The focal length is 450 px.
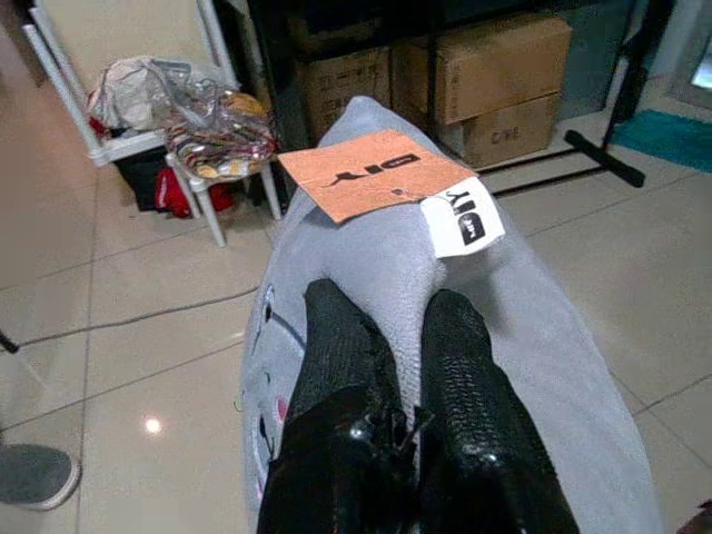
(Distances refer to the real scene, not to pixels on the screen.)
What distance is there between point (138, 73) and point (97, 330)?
77.7 cm

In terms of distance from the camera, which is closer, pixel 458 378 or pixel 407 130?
pixel 458 378

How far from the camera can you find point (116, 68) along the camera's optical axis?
138.1cm

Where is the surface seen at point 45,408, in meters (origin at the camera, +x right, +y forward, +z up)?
(-0.722, 1.046, -0.336)

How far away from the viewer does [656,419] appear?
0.893 m

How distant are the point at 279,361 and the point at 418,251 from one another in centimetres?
7.2

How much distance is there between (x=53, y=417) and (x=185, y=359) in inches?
11.98

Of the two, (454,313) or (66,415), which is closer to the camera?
(454,313)

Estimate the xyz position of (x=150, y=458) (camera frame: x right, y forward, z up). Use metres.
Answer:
(-0.430, 0.939, -0.406)

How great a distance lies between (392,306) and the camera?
7.7 centimetres

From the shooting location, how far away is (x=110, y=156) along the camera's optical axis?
4.571ft

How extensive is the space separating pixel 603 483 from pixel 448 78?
1326 millimetres

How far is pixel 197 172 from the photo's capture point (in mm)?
1217

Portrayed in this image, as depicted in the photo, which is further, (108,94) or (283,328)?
(108,94)

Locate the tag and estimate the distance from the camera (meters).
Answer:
(367,169), 0.139 meters

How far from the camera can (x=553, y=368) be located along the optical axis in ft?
0.434

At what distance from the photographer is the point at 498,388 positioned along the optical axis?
64 millimetres

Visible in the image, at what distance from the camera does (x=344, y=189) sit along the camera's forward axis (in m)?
0.128
